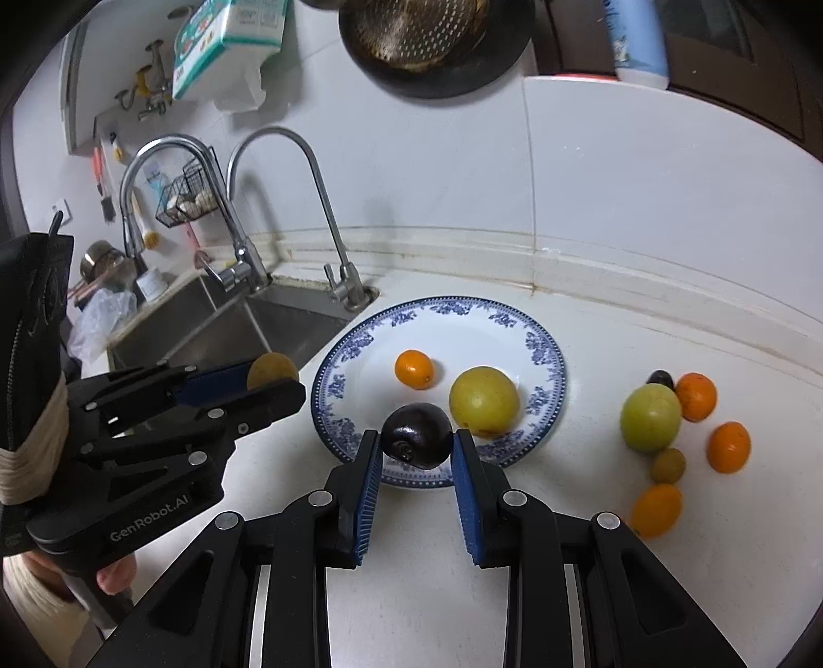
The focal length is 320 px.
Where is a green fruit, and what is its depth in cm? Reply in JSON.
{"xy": [649, 418], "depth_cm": 16.5}
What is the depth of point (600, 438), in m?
0.20
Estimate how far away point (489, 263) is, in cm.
37.3
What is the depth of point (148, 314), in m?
0.66
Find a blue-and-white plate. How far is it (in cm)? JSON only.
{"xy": [464, 332], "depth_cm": 31.3}
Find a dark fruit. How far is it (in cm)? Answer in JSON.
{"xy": [415, 434], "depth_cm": 12.1}
